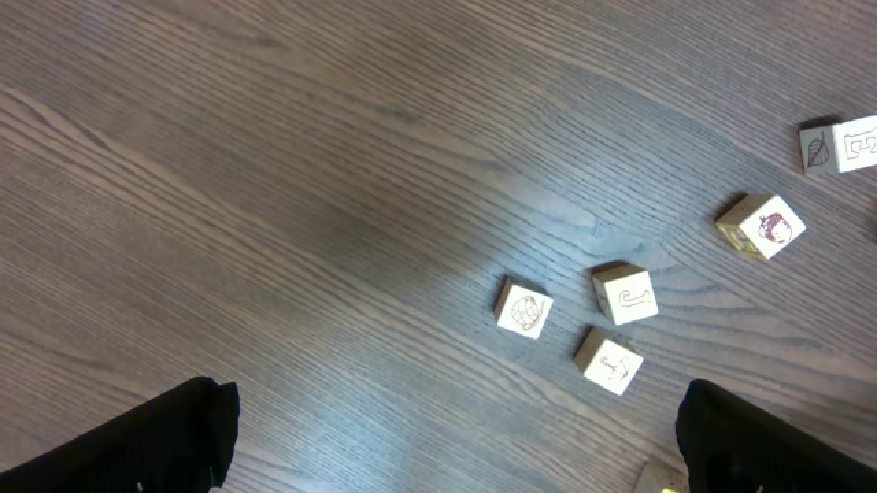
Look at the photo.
**Question:** If a crop box centered on the pale wooden cube near (839, 145) were slid until it was centered on the small wooden cube near (607, 362), would it slide right or left?
**Answer:** left

**Question:** Counting sideways only, which of the small wooden cube near (607, 362) or the pale wooden cube near (839, 145) sits farther from the left side of the frame?
**Answer:** the pale wooden cube

